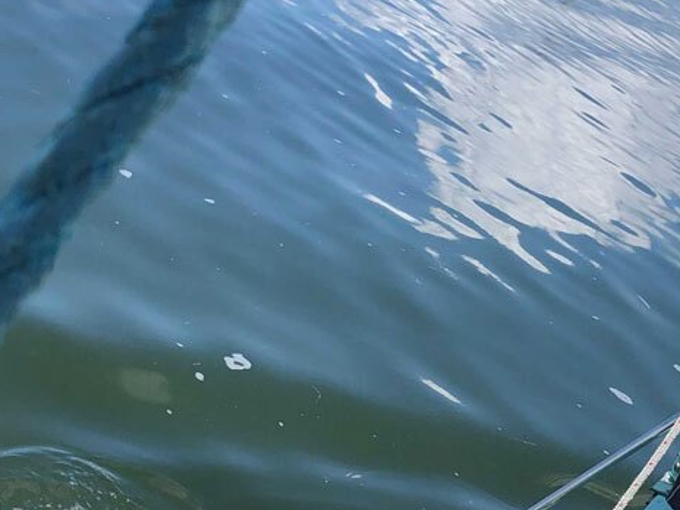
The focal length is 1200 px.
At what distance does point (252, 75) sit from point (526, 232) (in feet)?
8.83

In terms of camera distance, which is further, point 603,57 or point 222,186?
point 603,57

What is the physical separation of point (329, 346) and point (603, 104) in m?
9.39

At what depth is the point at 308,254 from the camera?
7.20m

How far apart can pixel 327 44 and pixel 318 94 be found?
1860 mm

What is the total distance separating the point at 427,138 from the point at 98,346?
545cm

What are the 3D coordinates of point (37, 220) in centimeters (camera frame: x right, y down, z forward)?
(-18, -2, 77)

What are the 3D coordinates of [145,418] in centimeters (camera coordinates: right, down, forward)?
(-80, 69, 513)

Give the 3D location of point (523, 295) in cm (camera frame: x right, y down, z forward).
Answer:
(122, 27, 787)

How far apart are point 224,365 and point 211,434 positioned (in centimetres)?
57

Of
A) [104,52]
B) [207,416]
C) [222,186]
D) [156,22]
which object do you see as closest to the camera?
[156,22]

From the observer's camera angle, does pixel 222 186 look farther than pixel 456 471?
Yes

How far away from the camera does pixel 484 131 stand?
37.4ft

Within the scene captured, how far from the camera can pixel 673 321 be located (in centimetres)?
874

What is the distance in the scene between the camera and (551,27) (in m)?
18.9

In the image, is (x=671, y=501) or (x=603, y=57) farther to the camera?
(x=603, y=57)

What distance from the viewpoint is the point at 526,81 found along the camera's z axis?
46.5ft

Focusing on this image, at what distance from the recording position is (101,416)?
501 centimetres

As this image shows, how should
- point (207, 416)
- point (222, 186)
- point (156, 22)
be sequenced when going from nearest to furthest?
1. point (156, 22)
2. point (207, 416)
3. point (222, 186)

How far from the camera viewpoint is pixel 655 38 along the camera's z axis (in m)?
22.6

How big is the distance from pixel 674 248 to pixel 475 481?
5362 mm

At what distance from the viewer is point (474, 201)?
30.5 ft

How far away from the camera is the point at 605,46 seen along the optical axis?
19.1 m
